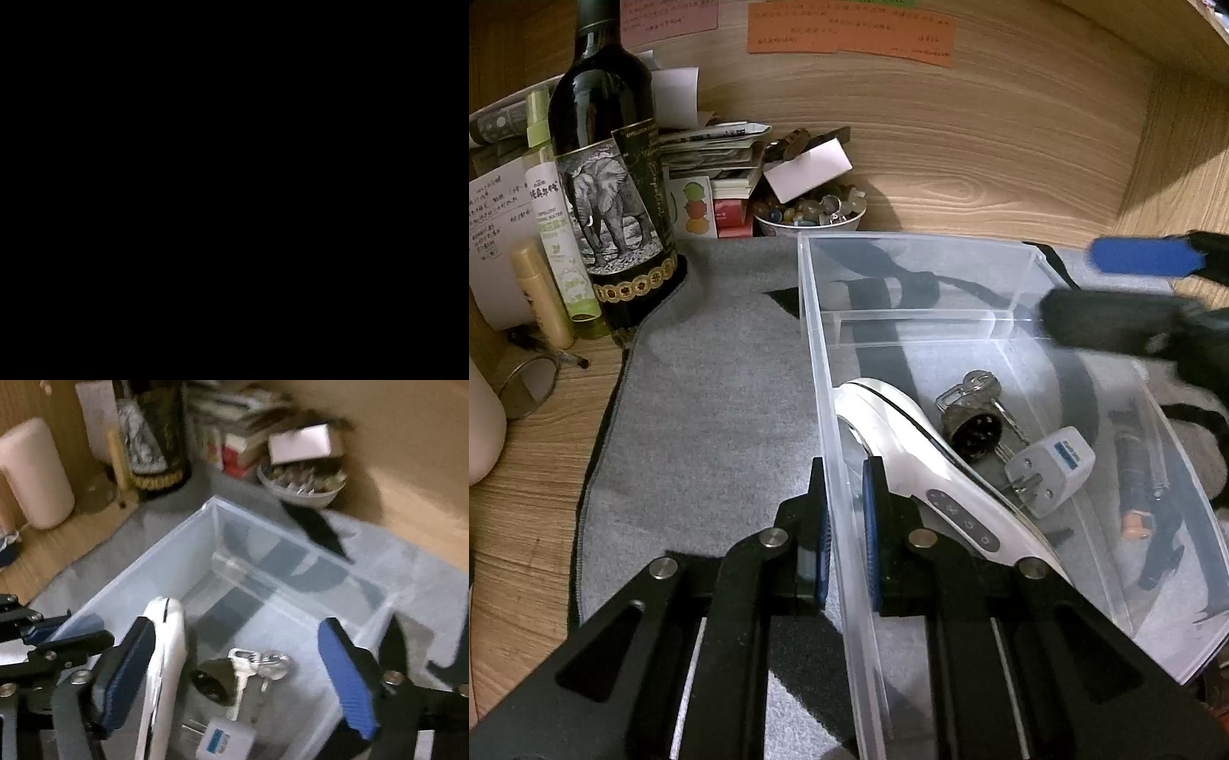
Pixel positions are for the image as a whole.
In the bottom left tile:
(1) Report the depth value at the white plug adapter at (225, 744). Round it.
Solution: roughly 14 cm
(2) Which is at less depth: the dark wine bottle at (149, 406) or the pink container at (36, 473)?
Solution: the dark wine bottle
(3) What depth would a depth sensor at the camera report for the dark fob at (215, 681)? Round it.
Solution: roughly 18 cm
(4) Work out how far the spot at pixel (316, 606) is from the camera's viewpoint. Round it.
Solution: roughly 23 cm
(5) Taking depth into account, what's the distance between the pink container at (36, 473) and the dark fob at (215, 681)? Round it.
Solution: roughly 33 cm
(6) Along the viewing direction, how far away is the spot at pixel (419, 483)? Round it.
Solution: roughly 27 cm
